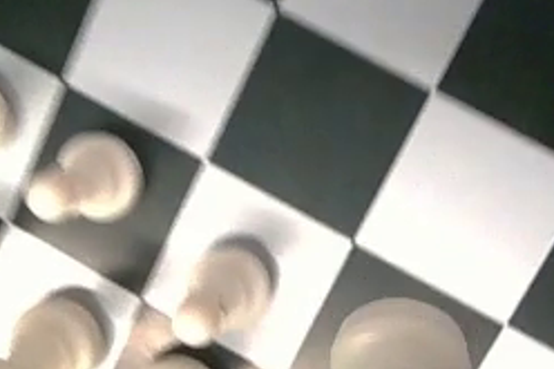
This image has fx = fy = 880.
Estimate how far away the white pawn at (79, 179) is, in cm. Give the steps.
Real size ~ 1.6 cm
Endpoints: (58, 158), (118, 218)
Size in pixels = sqrt((118 - 58)**2 + (218 - 158)**2) = 85 px
Depth = focal length * real size / size in pixels = 880 * 1.6 / 85 = 16.6 cm
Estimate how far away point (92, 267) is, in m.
0.17
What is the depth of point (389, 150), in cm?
15.7
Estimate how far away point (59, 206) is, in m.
0.15
